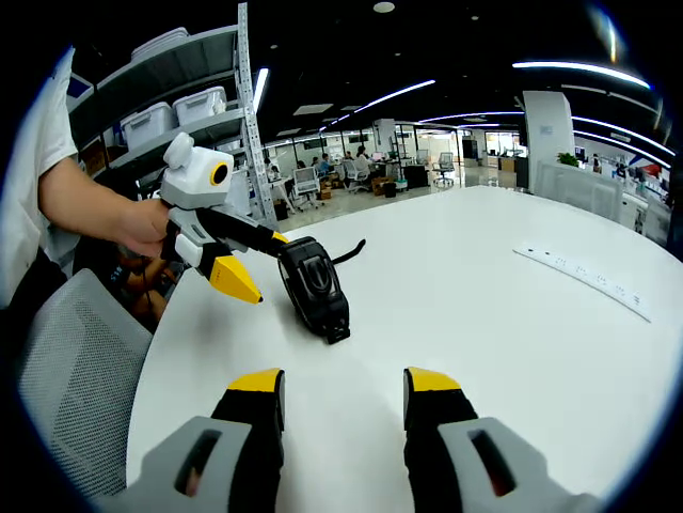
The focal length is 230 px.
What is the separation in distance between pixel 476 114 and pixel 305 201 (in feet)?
16.466

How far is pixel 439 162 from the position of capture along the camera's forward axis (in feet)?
15.750

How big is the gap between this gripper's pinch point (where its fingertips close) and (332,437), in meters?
0.057

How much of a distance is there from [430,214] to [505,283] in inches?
13.18

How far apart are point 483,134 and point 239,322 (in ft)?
22.714

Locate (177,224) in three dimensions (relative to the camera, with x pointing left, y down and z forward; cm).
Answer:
(15.9, -3.7, 16.9)

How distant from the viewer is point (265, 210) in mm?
947

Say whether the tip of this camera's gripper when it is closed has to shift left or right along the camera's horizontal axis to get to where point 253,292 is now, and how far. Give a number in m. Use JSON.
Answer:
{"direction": "left", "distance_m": 0.075}

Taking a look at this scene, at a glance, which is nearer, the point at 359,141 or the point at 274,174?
the point at 274,174

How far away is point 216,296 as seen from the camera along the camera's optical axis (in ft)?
1.068

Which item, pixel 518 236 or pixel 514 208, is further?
pixel 514 208

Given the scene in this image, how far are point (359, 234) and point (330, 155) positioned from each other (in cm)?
561.5

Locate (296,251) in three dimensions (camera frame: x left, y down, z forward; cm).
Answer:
(4.6, -1.1, 20.8)

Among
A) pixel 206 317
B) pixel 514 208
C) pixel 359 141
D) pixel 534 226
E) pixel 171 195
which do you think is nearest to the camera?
pixel 171 195

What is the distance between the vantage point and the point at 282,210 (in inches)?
163.73

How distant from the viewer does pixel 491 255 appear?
0.297 m

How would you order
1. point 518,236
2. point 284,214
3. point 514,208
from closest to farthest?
1. point 518,236
2. point 514,208
3. point 284,214

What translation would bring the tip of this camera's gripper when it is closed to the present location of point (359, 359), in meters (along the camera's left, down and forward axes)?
(-0.008, 0.021, 0.057)

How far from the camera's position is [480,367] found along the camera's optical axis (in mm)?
145

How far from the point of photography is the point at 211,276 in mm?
162

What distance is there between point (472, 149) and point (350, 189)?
354.5 centimetres

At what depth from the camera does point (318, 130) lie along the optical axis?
16.768ft

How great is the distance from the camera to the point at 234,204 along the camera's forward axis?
3.488ft

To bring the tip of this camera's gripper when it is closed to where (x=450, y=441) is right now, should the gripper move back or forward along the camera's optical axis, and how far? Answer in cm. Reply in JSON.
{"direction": "back", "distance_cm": 7.9}

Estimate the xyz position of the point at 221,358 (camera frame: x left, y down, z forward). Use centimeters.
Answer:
(13.2, 10.1, 19.9)

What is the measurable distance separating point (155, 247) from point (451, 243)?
0.445 meters
